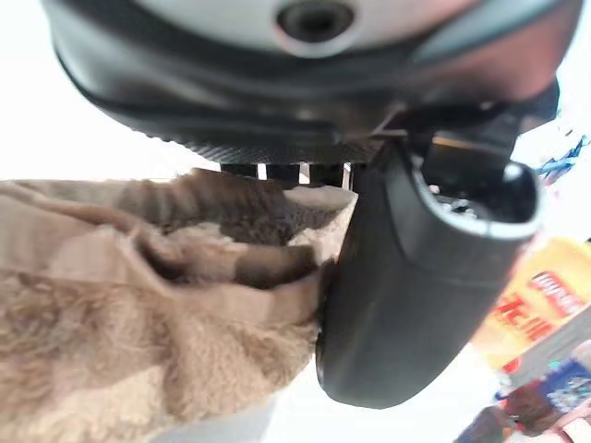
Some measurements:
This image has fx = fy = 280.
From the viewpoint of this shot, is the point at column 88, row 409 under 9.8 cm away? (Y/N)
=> Y
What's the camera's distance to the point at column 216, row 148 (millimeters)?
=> 68 mm
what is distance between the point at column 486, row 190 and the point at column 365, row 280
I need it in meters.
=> 0.031 m
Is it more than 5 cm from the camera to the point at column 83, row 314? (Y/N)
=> Y
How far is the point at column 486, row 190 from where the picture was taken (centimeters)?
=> 5.7 cm
